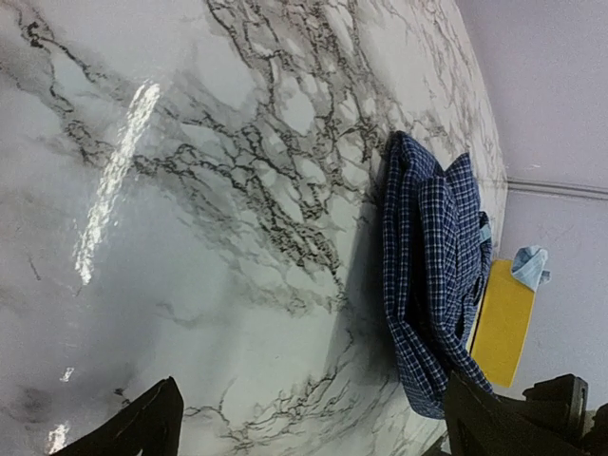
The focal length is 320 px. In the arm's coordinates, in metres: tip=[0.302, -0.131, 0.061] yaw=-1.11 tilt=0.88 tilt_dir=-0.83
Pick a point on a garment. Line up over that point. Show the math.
Garment: pixel (435, 266)
Spot straight below the gripper: (214, 341)
Offset right in the picture ≈ 0.123 m
Offset up in the picture ≈ 0.012 m
Picture right, in the arm's axes = (cos(yaw), sin(yaw)) = (cos(-1.11), sin(-1.11)) = (0.445, -0.896)
Picture up, in the arm's axes = (-sin(yaw), cos(yaw)) = (0.896, 0.445)
Move = offset right · picture right + offset up · picture up = 0.123 · (0.445, -0.896) + 0.012 · (0.896, 0.445) = (0.065, -0.105) m
New position = tip + move = (0.302, -0.131) + (0.065, -0.105) = (0.367, -0.236) m
Distance to move = √(0.065² + (-0.105)²) = 0.123 m
Already lined up (within 0.02 m)? 0.123 ≥ 0.02, so no
